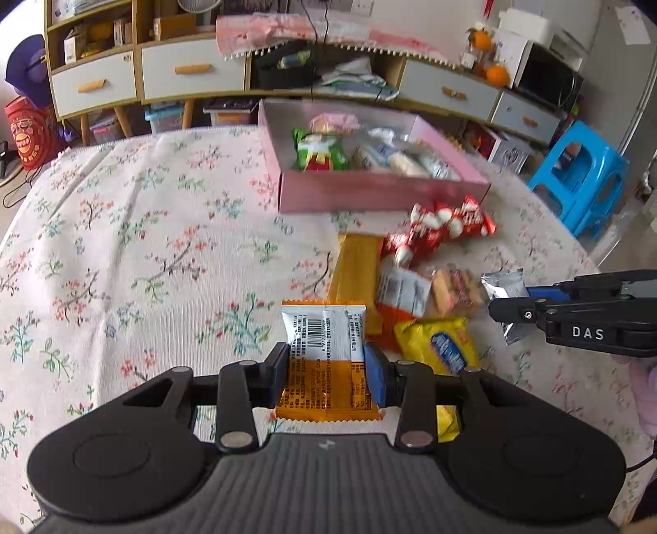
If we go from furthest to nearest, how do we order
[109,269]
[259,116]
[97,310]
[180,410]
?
[259,116], [109,269], [97,310], [180,410]

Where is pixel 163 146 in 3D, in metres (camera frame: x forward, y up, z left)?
(0.325, 0.169, 0.208)

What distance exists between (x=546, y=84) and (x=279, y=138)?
1.349 metres

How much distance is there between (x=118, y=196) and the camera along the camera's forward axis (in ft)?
0.848

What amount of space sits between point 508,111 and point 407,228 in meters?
1.248

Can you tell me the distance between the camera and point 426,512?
0.128 feet

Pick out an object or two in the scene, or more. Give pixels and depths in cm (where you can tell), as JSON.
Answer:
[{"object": "gold bar", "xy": [354, 271], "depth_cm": 22.2}, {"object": "brown biscuit pack", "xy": [453, 288], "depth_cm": 22.6}, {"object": "yellow bag", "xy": [441, 343], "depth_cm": 18.9}, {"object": "blue plastic stool", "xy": [582, 177]}, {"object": "orange-and-white snack packet", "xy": [325, 353], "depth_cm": 14.5}, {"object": "pink box", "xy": [377, 195], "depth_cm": 28.6}]

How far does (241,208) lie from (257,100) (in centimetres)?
87.9

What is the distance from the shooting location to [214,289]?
0.694 ft

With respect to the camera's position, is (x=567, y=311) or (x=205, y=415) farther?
(x=205, y=415)

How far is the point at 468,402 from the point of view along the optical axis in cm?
7.5

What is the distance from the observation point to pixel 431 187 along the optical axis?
29.2 centimetres

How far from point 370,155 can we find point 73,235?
330 millimetres

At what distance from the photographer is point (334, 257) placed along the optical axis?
0.250 m

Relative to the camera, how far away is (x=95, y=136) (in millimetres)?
829

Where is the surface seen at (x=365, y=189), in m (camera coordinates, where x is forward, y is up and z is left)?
(0.277, 0.083, -0.037)

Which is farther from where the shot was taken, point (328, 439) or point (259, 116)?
point (259, 116)

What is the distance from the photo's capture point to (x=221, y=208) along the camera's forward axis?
267mm
